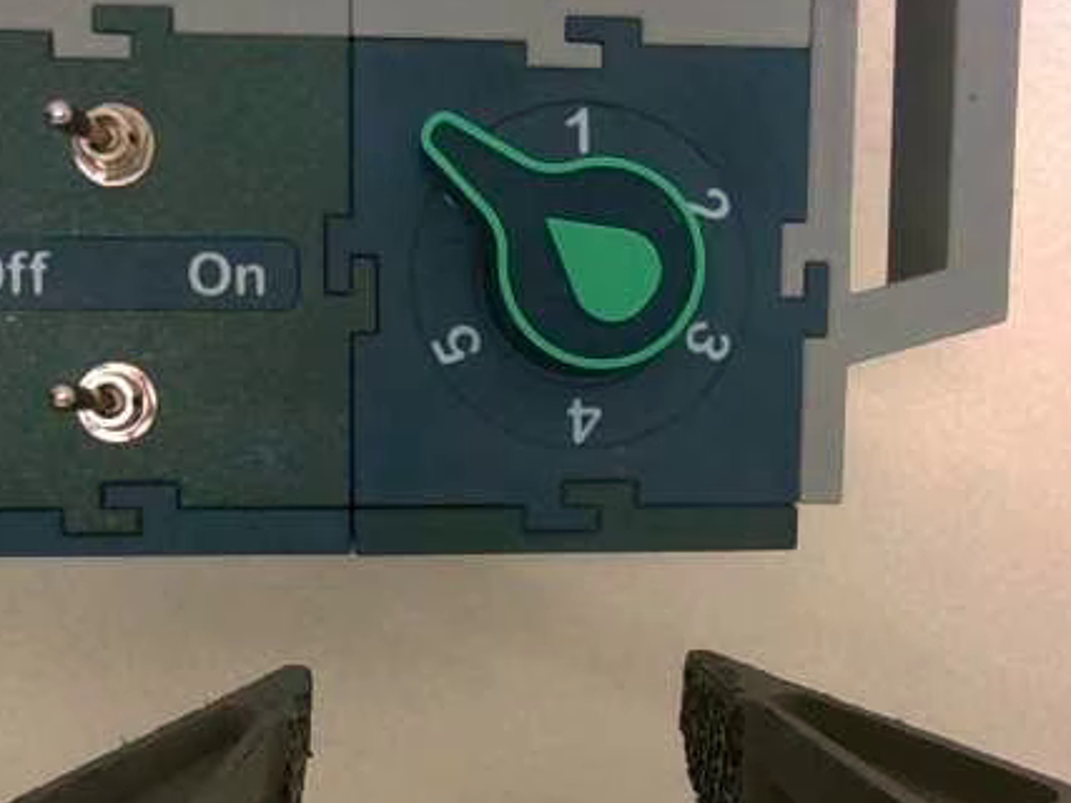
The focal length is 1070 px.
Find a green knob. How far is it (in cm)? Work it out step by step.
Position in the image: (593, 264)
Edges: (527, 345), (577, 158)
Size in pixels = sqrt((577 - 527)^2 + (345 - 158)^2) = 194 px
Actual size ≈ 3.9 cm
Depth = focal length * actual size / size in pixels = 1070 * 3.9 / 194 = 21.5 cm
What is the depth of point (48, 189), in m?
0.218
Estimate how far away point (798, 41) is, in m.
0.222
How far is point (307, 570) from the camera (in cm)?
31.4
